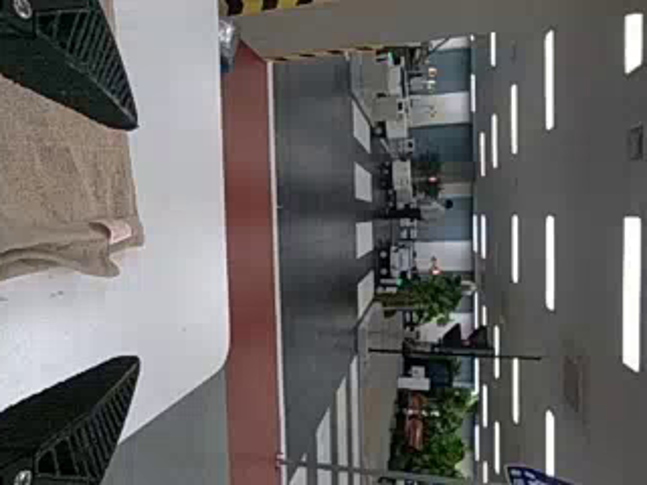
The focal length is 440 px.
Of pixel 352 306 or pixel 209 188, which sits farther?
pixel 352 306

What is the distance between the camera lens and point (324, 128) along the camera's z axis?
4.958 meters

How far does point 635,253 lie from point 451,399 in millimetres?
10363

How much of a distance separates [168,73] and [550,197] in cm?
668.0

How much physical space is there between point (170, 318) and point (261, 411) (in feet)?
9.522

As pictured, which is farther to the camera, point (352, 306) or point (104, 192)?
point (352, 306)

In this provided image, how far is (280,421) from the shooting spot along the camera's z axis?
11.183ft

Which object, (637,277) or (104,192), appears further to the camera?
(637,277)

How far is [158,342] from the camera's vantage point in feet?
1.402

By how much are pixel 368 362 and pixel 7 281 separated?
7.559 metres

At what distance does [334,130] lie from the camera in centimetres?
553.2

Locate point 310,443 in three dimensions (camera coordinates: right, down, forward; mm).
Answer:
(-127, 1896, 4127)

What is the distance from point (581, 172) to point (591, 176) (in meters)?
0.352

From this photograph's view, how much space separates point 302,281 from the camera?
4038mm

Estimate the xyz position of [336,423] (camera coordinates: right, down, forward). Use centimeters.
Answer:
(15.1, 214.3, 519.7)

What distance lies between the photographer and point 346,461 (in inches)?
224.24

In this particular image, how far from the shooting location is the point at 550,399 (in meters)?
6.198

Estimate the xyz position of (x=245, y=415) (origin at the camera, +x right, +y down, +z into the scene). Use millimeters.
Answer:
(-513, 1134, 2866)

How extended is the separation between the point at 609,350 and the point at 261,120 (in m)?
3.867

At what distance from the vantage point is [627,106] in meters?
3.734

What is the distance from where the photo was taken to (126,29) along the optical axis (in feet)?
1.283

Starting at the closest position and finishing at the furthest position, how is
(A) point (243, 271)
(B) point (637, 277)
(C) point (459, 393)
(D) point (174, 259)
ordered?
(D) point (174, 259) < (A) point (243, 271) < (B) point (637, 277) < (C) point (459, 393)

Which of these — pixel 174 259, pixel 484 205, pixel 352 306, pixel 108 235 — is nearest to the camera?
pixel 108 235
